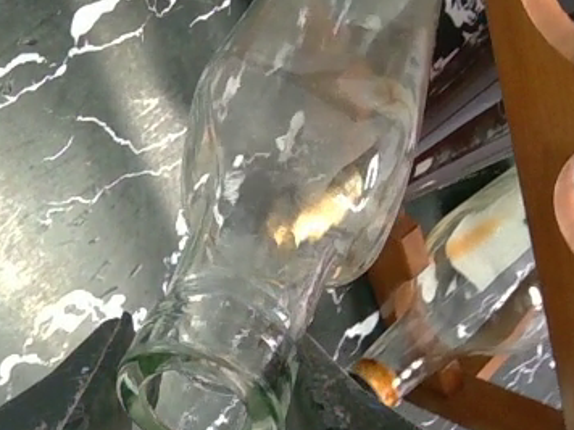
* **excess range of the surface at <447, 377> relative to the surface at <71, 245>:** 129 mm.
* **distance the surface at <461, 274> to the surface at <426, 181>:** 68 mm.
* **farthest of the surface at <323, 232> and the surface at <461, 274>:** The surface at <461, 274>.
